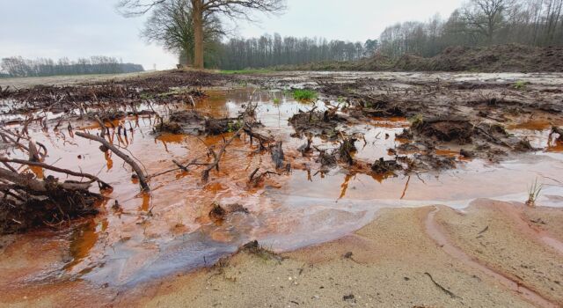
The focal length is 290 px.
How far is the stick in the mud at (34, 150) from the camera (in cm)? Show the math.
Opposite edges: (32, 140), (34, 162)
True size ≈ 18.1 cm
Size in the image = √((34 − 32)² + (162 − 140)²) = 22 px
Depth = focal length × true size ÷ size in the image = 290 × 18.1 ÷ 22 = 238.6 cm
